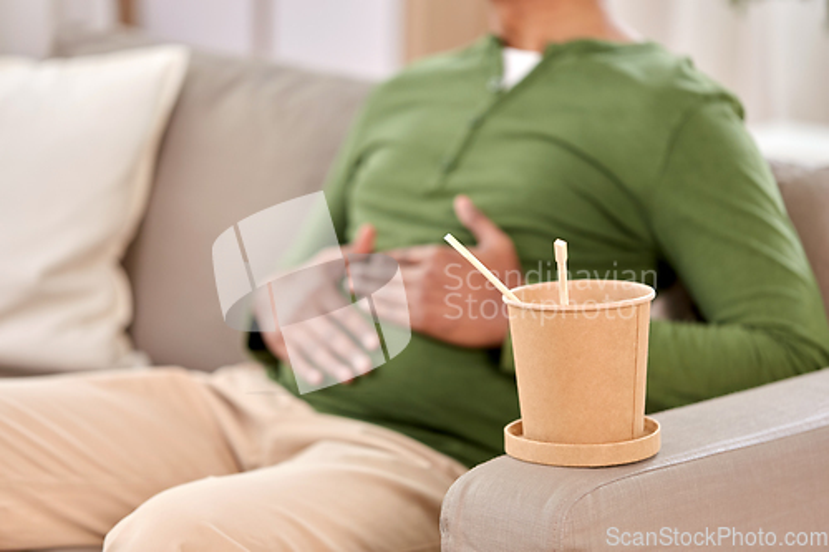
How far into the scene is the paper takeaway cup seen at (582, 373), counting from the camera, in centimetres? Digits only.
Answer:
91.3
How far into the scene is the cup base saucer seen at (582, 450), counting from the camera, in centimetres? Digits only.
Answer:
92.5
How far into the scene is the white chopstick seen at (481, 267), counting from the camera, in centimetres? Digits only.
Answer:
92.8
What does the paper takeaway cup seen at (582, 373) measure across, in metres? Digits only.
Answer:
0.085
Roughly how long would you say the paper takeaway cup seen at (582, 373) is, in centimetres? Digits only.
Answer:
12.0
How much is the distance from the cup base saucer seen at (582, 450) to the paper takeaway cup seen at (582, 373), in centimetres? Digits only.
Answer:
5.2
